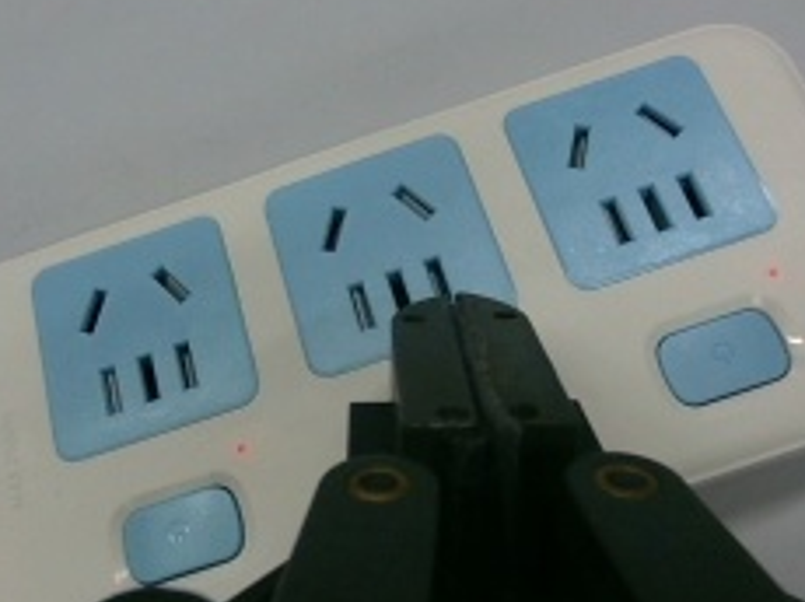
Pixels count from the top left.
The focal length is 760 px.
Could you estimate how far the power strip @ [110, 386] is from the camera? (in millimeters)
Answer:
The camera is 120 millimeters from the power strip @ [110, 386].
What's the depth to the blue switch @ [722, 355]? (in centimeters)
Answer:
I'd say 11.1 centimeters.
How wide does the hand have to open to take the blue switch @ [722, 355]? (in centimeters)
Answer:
1.1 centimeters wide.
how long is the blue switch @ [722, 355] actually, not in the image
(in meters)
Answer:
Estimated 0.017 meters.
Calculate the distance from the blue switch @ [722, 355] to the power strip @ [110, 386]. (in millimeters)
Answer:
The distance is about 94 millimeters.
